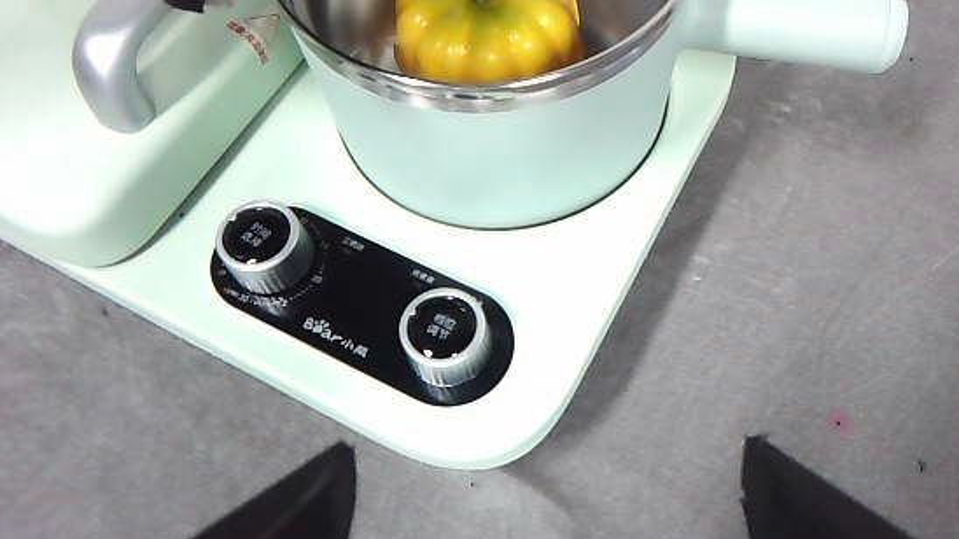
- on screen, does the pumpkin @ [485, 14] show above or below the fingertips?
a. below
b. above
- b. above
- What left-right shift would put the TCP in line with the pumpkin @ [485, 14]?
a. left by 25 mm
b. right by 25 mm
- a. left by 25 mm
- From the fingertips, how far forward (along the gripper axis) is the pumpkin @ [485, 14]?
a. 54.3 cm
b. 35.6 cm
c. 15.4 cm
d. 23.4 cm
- d. 23.4 cm
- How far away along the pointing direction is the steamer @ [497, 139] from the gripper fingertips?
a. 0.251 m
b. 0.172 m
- b. 0.172 m
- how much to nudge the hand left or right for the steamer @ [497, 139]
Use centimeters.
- Left by 1.8 cm
